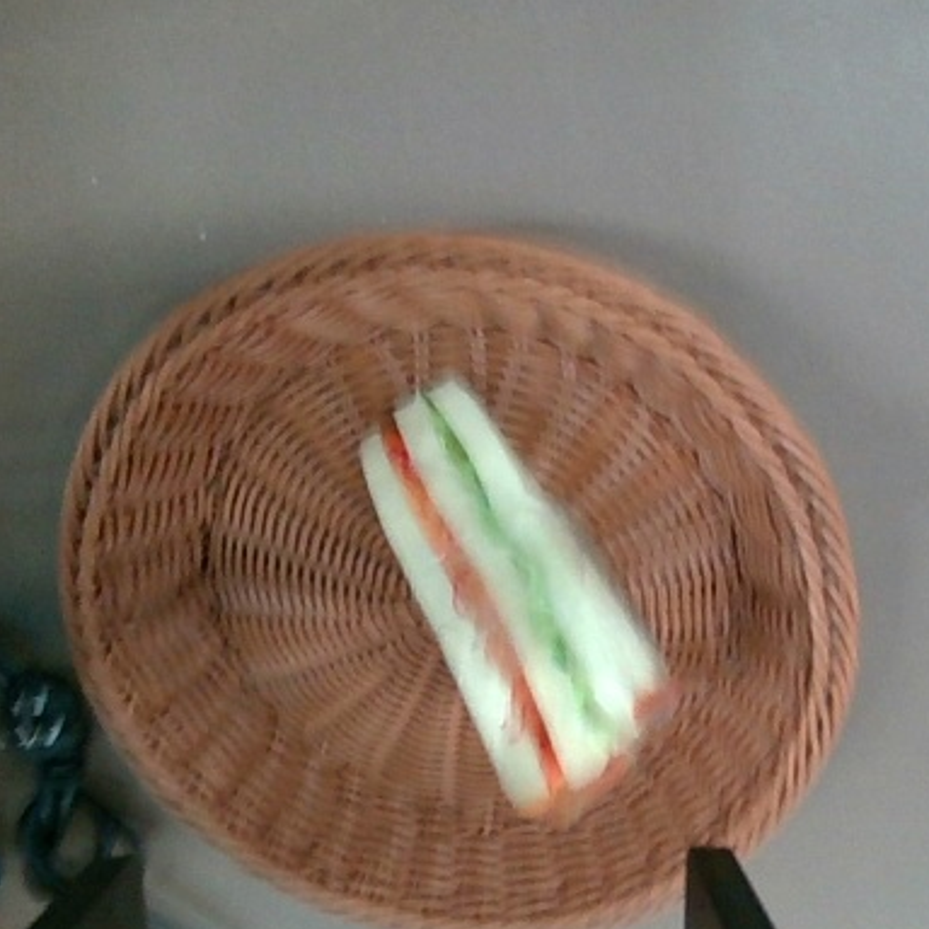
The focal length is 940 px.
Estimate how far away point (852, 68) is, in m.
0.305
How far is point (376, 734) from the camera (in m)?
0.404
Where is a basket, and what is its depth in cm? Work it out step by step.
Position in the image: (223, 560)
Edge pixels: (64, 586), (857, 586)
Size in pixels = 857 − 64 = 793 px
Actual size ≈ 28.9 cm
Depth = focal length × actual size ÷ size in pixels = 940 × 28.9 ÷ 793 = 34.3 cm
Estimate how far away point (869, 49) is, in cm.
30.2
